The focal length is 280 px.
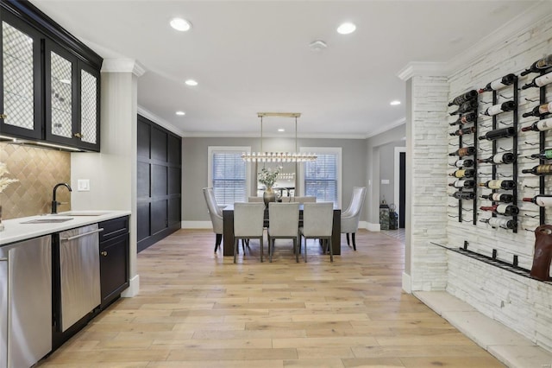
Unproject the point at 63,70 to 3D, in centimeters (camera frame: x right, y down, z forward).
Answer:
(-181, -97, 243)

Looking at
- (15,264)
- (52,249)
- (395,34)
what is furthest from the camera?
(395,34)

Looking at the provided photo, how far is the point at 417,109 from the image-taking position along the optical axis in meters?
3.06

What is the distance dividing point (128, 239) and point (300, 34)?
2.60 meters

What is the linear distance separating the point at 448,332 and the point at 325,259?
2.29m

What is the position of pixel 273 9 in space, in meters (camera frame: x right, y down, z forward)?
(-0.02, -1.25, 2.05)

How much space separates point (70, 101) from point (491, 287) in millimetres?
4048

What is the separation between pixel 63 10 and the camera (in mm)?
2113

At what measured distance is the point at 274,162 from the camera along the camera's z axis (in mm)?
7355

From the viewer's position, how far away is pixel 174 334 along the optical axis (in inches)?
90.7

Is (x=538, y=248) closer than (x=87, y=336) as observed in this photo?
Yes

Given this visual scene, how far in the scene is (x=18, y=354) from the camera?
1.67 meters

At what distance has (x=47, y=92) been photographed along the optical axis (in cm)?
224

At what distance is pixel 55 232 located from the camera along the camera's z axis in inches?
77.8

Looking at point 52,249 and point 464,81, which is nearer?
point 52,249

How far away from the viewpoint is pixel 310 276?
12.3 feet

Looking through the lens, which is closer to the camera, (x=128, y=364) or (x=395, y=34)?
(x=128, y=364)

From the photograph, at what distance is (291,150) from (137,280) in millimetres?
5087

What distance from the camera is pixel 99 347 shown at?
2.12m

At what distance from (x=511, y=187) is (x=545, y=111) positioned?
0.59 metres

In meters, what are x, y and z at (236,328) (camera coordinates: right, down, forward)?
(-0.33, 1.22, 2.40)

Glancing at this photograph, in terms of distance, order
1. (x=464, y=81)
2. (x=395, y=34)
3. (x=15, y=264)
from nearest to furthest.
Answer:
(x=15, y=264)
(x=395, y=34)
(x=464, y=81)

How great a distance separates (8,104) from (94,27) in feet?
2.97
